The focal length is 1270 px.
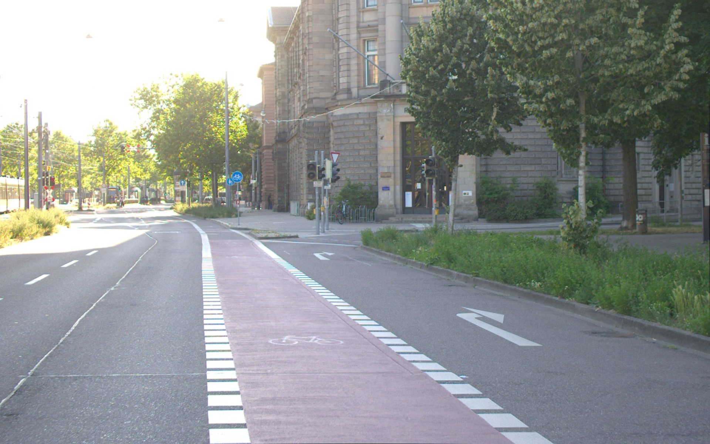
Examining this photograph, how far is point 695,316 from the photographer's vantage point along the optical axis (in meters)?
14.8

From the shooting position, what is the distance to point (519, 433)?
8.34m

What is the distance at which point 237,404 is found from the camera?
30.1 ft

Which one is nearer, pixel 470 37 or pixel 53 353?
pixel 53 353

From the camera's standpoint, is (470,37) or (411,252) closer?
(411,252)

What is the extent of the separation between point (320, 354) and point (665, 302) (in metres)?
5.30

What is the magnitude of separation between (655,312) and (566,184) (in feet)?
175

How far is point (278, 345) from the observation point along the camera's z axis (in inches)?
512

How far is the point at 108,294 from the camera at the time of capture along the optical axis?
19.4m

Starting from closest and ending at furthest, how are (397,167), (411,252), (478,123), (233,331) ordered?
1. (233,331)
2. (411,252)
3. (478,123)
4. (397,167)

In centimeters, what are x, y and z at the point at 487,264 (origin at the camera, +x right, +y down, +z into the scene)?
(260, 90, 2441)

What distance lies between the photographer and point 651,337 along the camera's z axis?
48.2 feet

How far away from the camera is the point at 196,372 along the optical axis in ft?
35.5

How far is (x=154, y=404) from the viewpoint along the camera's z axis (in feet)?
30.1

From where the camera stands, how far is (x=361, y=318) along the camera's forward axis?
16.1 m

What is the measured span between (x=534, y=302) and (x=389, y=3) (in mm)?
53490

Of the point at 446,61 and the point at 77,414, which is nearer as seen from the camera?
the point at 77,414

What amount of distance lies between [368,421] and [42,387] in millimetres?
2921

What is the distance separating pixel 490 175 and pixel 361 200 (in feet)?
24.3

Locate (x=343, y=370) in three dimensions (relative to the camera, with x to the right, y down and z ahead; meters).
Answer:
(-0.08, 1.32, 11.04)

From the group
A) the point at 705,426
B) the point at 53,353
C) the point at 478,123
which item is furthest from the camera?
the point at 478,123

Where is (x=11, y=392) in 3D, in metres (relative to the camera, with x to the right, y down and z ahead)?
(-2.62, 1.33, 9.71)

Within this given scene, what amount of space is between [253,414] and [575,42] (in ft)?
56.0
